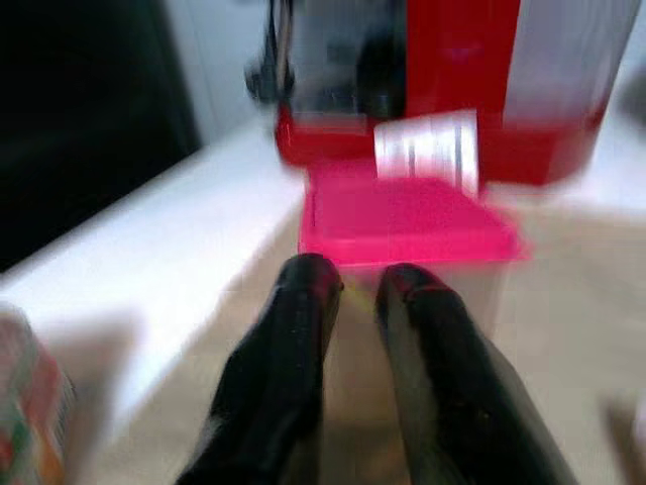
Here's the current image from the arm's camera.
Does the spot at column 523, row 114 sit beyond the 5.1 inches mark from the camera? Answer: Yep
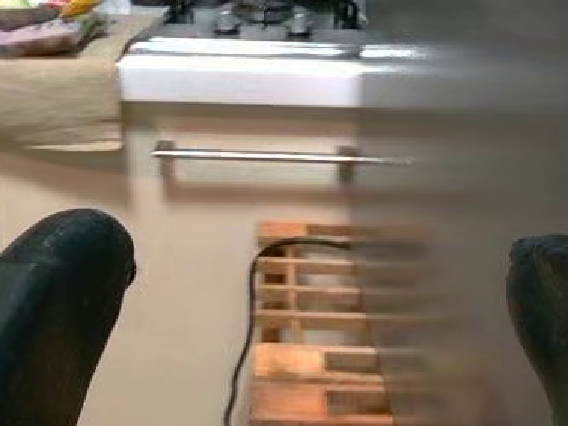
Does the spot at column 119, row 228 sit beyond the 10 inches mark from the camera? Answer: Nope
